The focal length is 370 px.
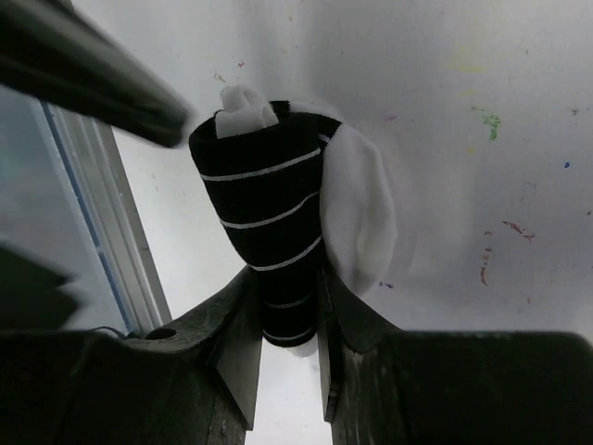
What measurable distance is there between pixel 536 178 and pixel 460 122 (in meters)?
0.03

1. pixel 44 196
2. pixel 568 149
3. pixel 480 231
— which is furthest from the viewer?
pixel 44 196

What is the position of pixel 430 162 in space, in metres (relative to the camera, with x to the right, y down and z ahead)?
(0.039, -0.018, 0.113)

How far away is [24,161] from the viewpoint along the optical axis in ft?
1.10

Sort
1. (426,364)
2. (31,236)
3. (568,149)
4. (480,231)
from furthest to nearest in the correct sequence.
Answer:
(31,236), (480,231), (568,149), (426,364)

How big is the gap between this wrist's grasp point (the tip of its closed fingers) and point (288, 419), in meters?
0.13

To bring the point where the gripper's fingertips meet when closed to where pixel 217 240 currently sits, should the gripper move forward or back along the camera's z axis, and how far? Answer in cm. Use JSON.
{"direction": "forward", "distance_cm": 5.0}

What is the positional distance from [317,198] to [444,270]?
5.0 centimetres

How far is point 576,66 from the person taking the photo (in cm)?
8.3

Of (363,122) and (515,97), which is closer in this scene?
(515,97)

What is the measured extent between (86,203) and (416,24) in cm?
27.7

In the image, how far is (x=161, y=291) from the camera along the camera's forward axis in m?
0.27

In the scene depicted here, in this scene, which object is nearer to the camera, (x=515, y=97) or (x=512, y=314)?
(x=515, y=97)

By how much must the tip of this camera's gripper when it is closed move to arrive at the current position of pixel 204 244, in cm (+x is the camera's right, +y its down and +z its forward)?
(-5.2, -0.5, 6.0)

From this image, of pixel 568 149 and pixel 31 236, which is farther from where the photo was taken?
pixel 31 236

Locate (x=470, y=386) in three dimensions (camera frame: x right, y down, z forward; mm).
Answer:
(14, 14, 31)

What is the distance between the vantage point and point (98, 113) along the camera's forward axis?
44 mm

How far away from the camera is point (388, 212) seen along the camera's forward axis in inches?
4.81

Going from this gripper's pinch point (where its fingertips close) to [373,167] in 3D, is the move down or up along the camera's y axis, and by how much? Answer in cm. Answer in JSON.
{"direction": "up", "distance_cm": 3.6}

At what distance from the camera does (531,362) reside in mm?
32

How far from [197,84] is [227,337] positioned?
126 millimetres

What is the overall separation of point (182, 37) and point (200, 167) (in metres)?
0.08

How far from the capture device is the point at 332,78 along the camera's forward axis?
0.400 feet

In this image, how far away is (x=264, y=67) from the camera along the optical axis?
0.14 m

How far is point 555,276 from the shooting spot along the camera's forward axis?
10.3 centimetres

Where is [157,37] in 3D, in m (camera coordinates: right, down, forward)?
(-0.068, -0.085, 0.168)

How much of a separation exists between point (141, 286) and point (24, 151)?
17.4cm
